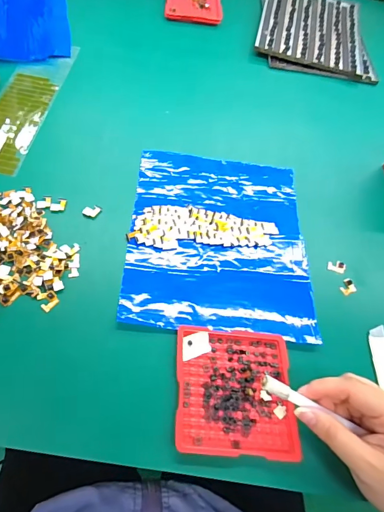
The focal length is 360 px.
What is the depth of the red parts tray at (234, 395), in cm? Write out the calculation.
Edges: (238, 332), (238, 456)
True size ≈ 10.8 cm
Size in pixels = 456 - 332 = 124 px
Distance from the camera = focal length · true size / size in pixels = 360 · 10.8 / 124 = 31.4 cm
